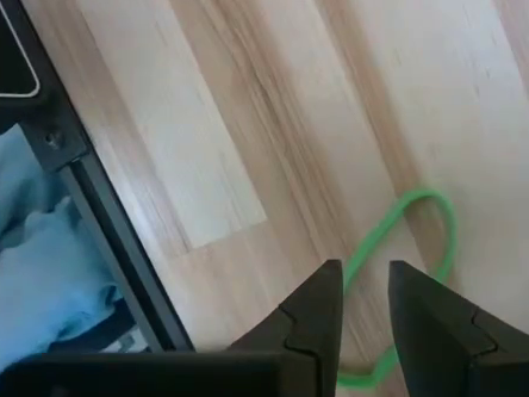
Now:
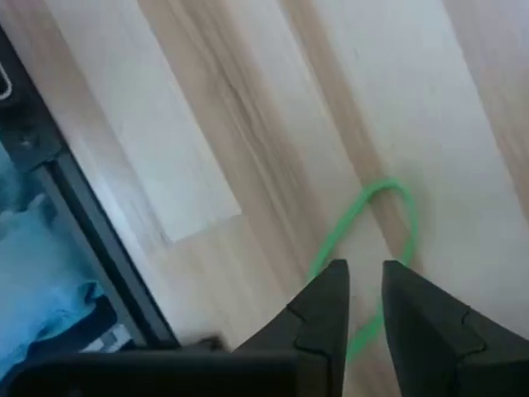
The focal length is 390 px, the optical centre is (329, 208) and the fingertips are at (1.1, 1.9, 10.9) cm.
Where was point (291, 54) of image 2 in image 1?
[326, 54]
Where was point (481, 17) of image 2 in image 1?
out of view
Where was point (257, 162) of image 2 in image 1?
[286, 168]
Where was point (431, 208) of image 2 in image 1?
[473, 220]
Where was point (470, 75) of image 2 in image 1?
[520, 79]
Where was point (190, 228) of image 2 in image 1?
[213, 234]
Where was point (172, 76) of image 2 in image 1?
[200, 76]
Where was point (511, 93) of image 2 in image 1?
out of view
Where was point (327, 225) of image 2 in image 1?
[358, 236]
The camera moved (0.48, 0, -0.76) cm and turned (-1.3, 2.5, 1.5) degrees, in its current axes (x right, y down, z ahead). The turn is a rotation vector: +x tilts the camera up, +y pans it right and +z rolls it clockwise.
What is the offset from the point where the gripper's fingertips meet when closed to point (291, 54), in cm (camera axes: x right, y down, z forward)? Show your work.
In image 1: (326, 54)
Lens distortion: small
With the camera's turn undone = (326, 54) rotated by (1.3, -2.5, -1.5) degrees = (305, 44)
Shift in x = 305 - 291 = 14 px
Pixels from centre = 305 - 329 = -24 px
Depth = (focal length · move right - pixels from centre · move ahead) / shift = (390 · 0.48 - (-24) · (-0.76)) / 14 = (187.2 - 18.24) / 14 = 168.96 / 14 = 12.1 cm
Right of the camera = (x - centre x) · depth / focal length = (291 - 329) · 12.1 / 390 = -1.2 cm
Down from the camera = (y - centre y) · depth / focal length = (54 - 208) · 12.1 / 390 = -4.8 cm
Offset = (right, down, depth) - fingertips = (-1.2, -4.8, 12.1) - (1.1, 1.9, 10.9) = (-2.3, -6.7, 1.2) cm
Between the fingers? no
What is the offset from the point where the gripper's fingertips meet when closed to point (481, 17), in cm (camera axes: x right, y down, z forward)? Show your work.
In image 1: out of view, so can't triangulate
Depth by eye ≈ 10.9 cm
Right of the camera = (x - centre x) · depth / focal length = (481 - 329) · 10.9 / 390 = 4.2 cm
Down from the camera = (y - centre y) · depth / focal length = (17 - 208) · 10.9 / 390 = -5.3 cm
Offset = (right, down, depth) - fingertips = (4.2, -5.3, 10.9) - (1.1, 1.9, 10.9) = (3.1, -7.2, 0.0) cm
Between the fingers? no
